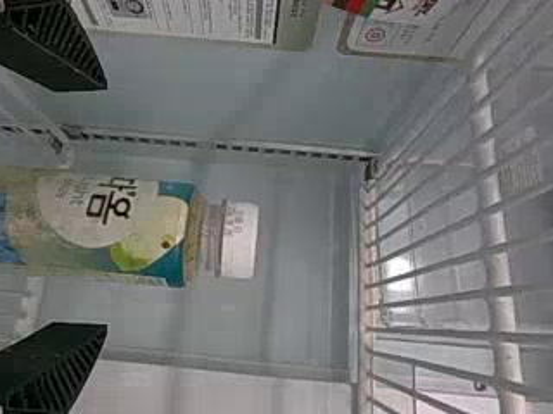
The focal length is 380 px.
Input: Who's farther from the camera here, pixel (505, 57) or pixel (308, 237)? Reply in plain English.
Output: Measured from the camera, the farther of pixel (505, 57) and pixel (308, 237) is pixel (308, 237).
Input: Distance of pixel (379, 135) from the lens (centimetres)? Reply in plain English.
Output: The depth of pixel (379, 135) is 30.2 cm.
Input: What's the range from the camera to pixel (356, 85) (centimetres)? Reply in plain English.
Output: The distance from the camera to pixel (356, 85) is 24.4 cm.
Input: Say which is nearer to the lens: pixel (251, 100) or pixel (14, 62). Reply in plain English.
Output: Of pixel (251, 100) and pixel (14, 62), nearest the camera position is pixel (14, 62).
